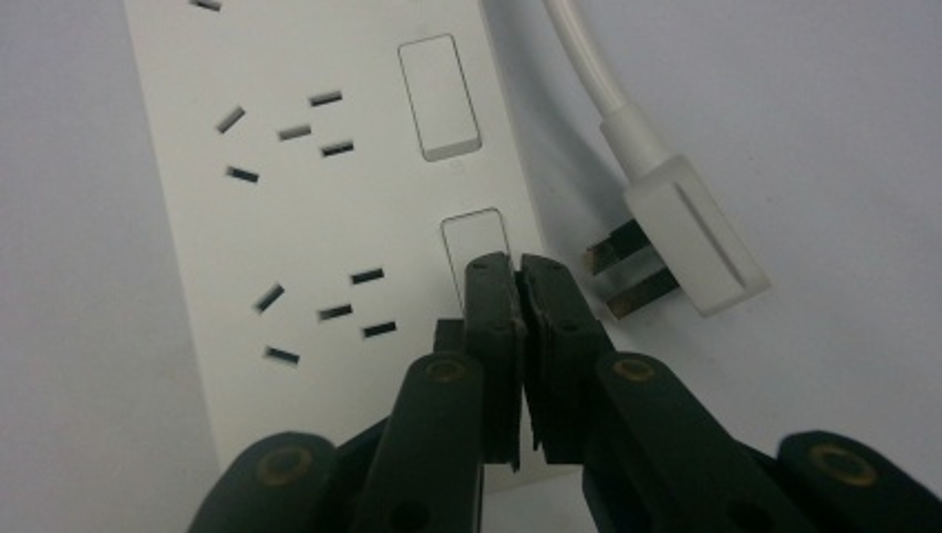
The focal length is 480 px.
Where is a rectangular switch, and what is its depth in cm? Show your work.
Position in the image: (449, 136)
Opposite edges: (427, 42), (454, 156)
Apparent size = sqrt((454 - 427)^2 + (156 - 42)^2) = 117 px
Real size: about 2.9 cm
Distance from the camera = focal length * real size / apparent size = 480 * 2.9 / 117 = 11.9 cm
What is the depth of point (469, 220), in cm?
11.2
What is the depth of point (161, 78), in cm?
11.6
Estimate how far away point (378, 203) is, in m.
0.11
